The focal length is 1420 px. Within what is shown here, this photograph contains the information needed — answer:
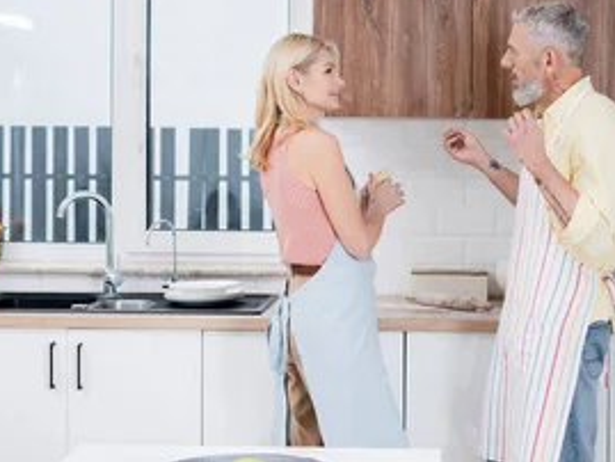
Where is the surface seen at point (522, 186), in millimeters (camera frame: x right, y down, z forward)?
(562, -117, 3683)

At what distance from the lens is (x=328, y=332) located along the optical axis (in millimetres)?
3599

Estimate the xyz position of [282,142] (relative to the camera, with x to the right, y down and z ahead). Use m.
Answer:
(-0.06, -0.22, 3.56)

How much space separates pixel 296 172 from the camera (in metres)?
3.54

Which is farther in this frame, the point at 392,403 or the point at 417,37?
the point at 417,37

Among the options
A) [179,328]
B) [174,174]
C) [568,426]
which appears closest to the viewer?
[568,426]

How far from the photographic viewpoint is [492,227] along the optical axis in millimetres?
4660

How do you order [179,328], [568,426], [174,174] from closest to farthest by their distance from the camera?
1. [568,426]
2. [179,328]
3. [174,174]

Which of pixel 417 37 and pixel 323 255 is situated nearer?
pixel 323 255

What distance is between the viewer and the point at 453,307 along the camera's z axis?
4.25 m

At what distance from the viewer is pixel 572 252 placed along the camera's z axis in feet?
11.3

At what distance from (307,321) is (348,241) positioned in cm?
23

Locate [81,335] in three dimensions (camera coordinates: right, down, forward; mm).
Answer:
(-660, 304, 4205)

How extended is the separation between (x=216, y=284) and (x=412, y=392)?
2.49 ft

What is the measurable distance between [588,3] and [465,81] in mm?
445

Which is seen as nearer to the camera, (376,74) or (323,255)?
(323,255)

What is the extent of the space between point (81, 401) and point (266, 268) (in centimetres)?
89

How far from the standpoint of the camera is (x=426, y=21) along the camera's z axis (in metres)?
4.34

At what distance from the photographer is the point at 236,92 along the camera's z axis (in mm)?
4921

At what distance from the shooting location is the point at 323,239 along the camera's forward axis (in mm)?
3598

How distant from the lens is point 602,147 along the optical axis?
11.2 feet

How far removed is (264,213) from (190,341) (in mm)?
878

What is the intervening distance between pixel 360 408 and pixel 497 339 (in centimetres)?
43
